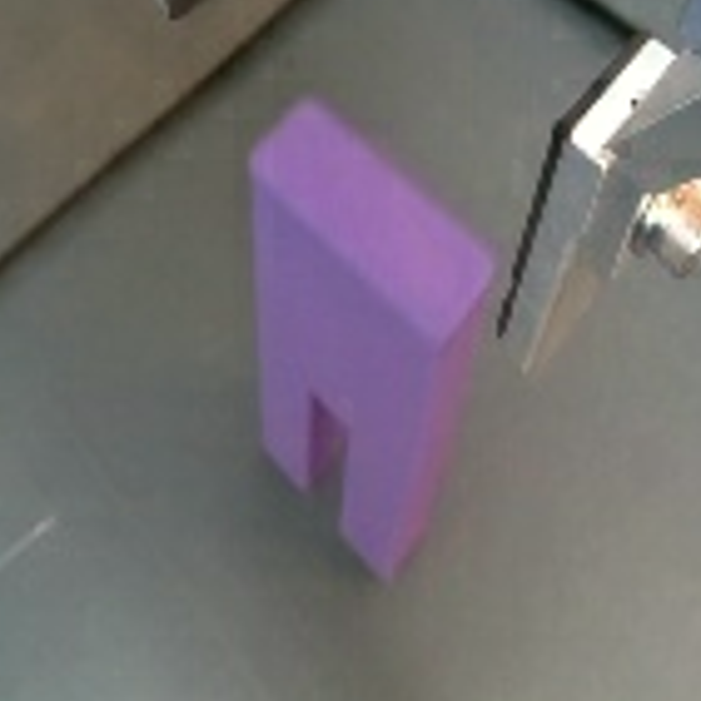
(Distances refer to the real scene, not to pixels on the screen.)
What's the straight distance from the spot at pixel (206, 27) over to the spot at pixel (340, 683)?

Measured point to point, the spot at pixel (206, 27) and the spot at pixel (340, 683) are 0.194 metres apart.

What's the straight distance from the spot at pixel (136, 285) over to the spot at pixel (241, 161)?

Measured point to point, the spot at pixel (136, 285) and the spot at pixel (241, 161) are 0.057 metres apart.

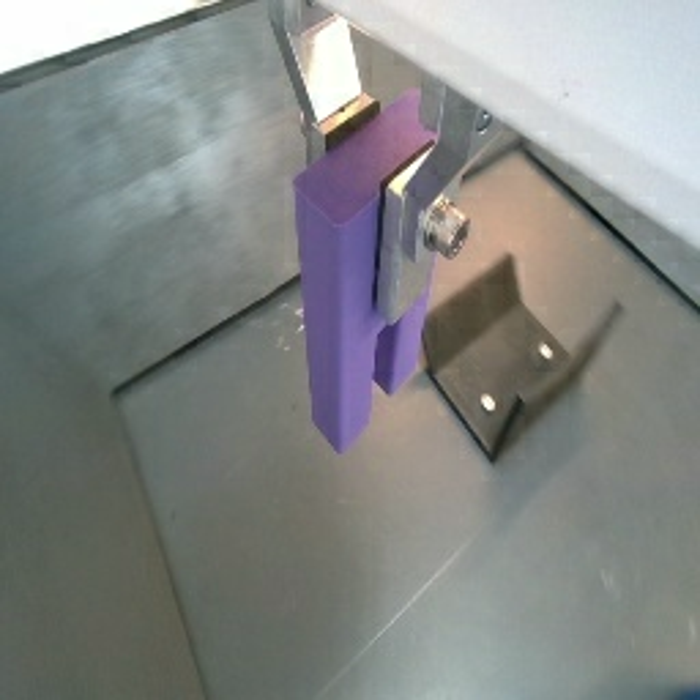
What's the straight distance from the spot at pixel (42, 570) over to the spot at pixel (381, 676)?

Measured point to point, the spot at pixel (42, 570) and the spot at pixel (381, 676) are 0.218 metres apart.

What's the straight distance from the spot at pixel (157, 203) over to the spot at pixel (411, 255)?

Measured point to point, the spot at pixel (157, 203) and the spot at pixel (411, 255) are 0.331 metres apart.

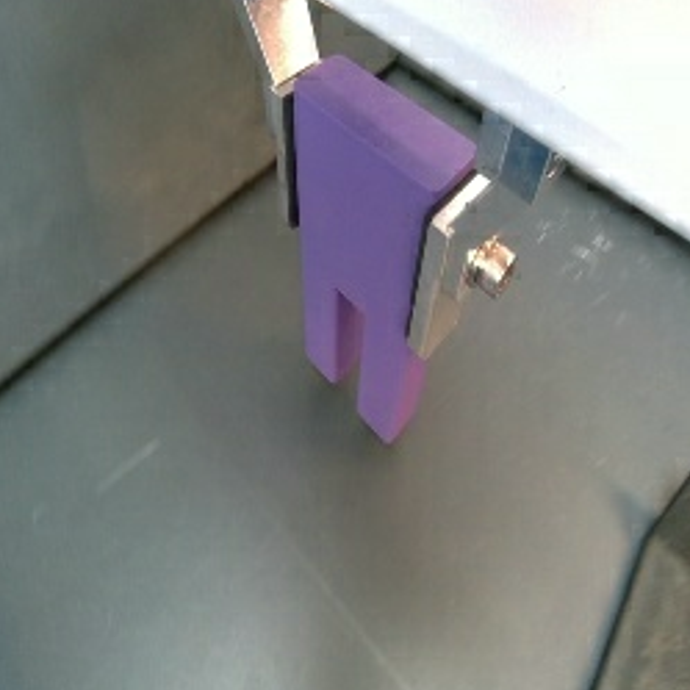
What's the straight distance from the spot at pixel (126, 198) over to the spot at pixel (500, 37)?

Measured point to point, the spot at pixel (126, 198) and the spot at pixel (500, 37) are 0.213 metres apart.

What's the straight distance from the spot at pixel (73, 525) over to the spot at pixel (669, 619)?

Measured point to point, the spot at pixel (73, 525) and the spot at pixel (669, 619) are 0.240 metres apart.

